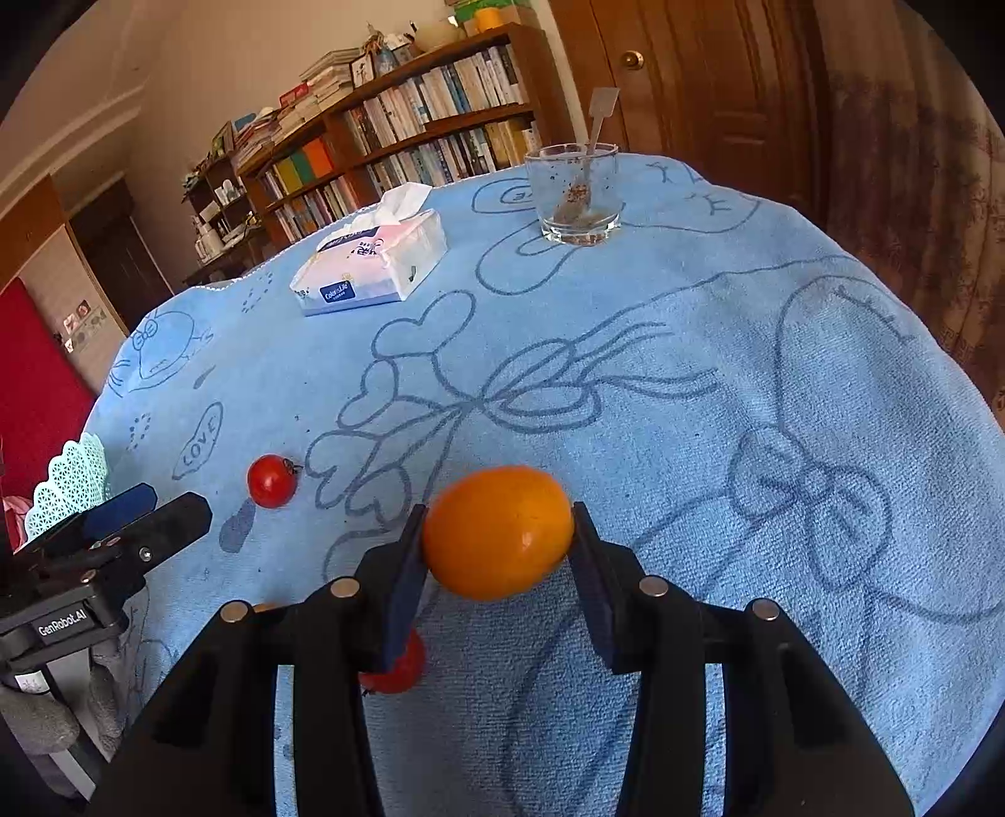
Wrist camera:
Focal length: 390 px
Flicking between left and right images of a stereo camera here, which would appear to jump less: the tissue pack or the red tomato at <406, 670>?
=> The tissue pack
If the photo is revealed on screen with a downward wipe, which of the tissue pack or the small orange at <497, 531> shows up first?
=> The tissue pack
